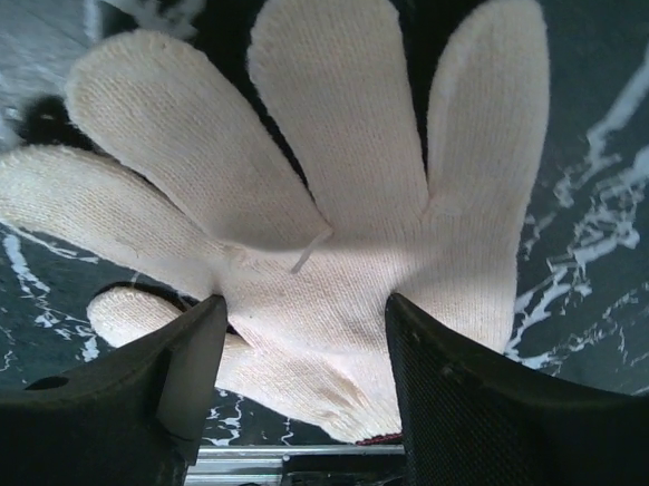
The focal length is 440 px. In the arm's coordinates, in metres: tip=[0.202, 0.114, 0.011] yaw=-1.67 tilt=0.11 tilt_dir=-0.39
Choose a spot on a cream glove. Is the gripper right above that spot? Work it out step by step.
Cream glove: pixel (306, 268)
Spot straight below the gripper: (305, 301)
Offset right in the image ≈ 0.001 m
Offset up in the image ≈ 0.024 m
Image right, in the arm's axes = (cos(yaw), sin(yaw)) = (cos(-1.67), sin(-1.67)) = (-0.099, -0.995)
Image up, in the arm's axes = (-sin(yaw), cos(yaw)) = (0.995, -0.099)
Move = offset right * image right + offset up * image up = 0.001 * (-0.099, -0.995) + 0.024 * (0.995, -0.099) = (0.024, -0.003) m
New position = tip + move = (0.202, 0.114) + (0.024, -0.003) = (0.226, 0.111) m
Length of the move = sqrt(0.024^2 + (-0.003)^2) = 0.024 m
Lined up (within 0.02 m)? 0.024 >= 0.02, so no
